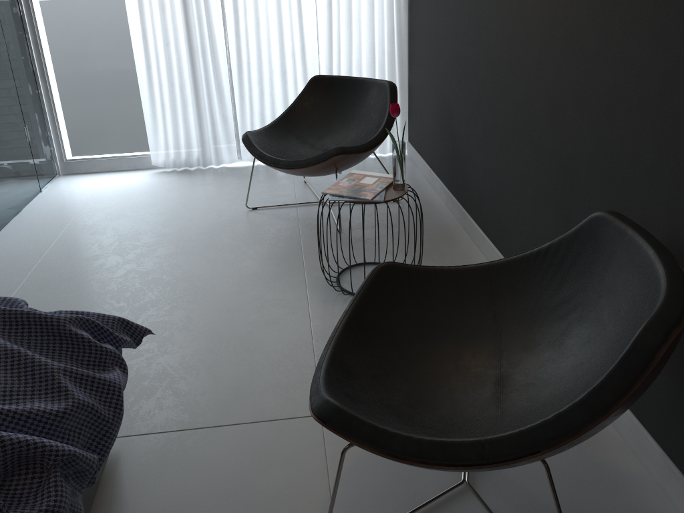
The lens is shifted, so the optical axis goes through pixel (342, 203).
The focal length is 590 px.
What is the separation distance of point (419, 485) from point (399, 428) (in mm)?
412

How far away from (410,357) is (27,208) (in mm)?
2927

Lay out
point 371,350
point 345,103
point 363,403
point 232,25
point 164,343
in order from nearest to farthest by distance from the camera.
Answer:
point 363,403, point 371,350, point 164,343, point 345,103, point 232,25

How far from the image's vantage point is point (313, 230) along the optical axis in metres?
3.15

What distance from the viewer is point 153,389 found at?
1981 mm

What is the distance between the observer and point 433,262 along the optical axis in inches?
109

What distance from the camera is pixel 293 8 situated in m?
3.93

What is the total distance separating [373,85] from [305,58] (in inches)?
30.6

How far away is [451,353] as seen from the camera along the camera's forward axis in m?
1.62

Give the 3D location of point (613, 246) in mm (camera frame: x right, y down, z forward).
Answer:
(669, 106, 1453)

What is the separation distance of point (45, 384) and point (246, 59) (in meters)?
3.13

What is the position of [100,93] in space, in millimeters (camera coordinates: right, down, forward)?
(-1672, -766, 4085)

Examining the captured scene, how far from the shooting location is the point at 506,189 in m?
2.47

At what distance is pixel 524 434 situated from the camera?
3.49 feet

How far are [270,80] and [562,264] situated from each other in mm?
2872

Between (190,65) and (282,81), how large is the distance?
0.63m

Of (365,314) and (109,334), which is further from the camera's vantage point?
(365,314)

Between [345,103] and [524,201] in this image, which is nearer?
[524,201]

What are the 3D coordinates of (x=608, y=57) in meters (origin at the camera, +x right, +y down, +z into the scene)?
(0.74, -0.41, 1.64)

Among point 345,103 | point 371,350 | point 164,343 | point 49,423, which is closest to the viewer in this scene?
point 49,423

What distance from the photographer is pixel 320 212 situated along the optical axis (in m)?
3.37

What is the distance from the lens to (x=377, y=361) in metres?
1.57

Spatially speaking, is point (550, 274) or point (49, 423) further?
point (550, 274)
